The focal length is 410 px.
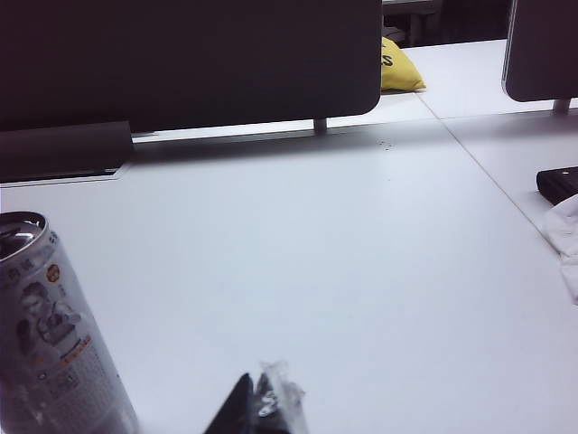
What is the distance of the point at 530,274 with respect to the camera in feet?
1.121

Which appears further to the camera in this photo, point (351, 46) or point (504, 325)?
point (351, 46)

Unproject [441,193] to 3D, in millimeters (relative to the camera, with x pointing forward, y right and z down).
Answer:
(473, 169, -26)

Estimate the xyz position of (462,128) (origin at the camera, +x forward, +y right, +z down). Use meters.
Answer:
(0.642, 0.263, -0.135)

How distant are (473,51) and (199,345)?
3.815 feet

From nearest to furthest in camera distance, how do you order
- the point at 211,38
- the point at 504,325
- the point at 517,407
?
1. the point at 517,407
2. the point at 504,325
3. the point at 211,38

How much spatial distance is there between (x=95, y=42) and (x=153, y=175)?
221 millimetres

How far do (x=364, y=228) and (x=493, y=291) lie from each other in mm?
138

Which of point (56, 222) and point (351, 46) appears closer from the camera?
point (56, 222)

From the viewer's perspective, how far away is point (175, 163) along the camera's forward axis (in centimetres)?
63.3

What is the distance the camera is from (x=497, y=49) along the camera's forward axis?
115.0 cm

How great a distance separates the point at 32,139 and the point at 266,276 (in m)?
0.530

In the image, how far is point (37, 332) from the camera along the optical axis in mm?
175

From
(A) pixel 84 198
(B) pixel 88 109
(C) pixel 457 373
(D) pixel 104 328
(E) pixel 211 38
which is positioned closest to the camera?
(C) pixel 457 373

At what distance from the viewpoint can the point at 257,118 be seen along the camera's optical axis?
0.670 m

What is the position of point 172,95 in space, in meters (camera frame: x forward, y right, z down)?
(0.653, -0.192, -0.191)

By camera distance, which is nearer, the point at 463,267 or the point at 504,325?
the point at 504,325

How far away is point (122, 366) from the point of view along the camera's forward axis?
0.298 metres

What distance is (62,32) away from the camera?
0.608 metres

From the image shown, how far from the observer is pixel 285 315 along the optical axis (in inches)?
12.87

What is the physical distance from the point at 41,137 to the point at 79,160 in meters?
0.071

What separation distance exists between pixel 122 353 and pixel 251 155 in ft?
1.263

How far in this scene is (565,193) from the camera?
410 millimetres
